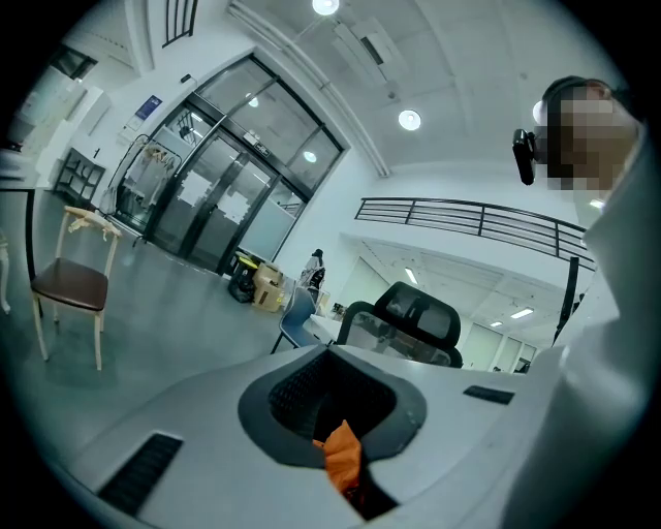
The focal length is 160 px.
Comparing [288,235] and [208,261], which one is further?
[288,235]

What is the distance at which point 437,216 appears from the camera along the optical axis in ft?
8.738

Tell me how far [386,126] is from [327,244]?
3379 mm

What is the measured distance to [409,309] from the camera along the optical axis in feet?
1.778

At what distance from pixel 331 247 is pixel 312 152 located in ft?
7.859

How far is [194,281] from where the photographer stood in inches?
74.62

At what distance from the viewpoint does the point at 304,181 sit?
3.351m

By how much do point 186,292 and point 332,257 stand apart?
3177mm

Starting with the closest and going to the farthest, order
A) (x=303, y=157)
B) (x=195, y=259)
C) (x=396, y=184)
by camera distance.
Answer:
1. (x=195, y=259)
2. (x=303, y=157)
3. (x=396, y=184)

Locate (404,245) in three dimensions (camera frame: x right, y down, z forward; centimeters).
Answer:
(142.9, -34.4, 278.0)

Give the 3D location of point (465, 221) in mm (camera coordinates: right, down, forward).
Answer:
(2496, -769, 2274)

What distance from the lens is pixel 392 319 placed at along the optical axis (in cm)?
55.2

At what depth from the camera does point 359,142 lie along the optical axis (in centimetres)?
342.0

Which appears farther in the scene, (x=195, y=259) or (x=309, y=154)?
(x=309, y=154)

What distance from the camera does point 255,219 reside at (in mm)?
2907

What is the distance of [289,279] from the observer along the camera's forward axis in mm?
3031

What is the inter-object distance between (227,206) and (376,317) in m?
3.084
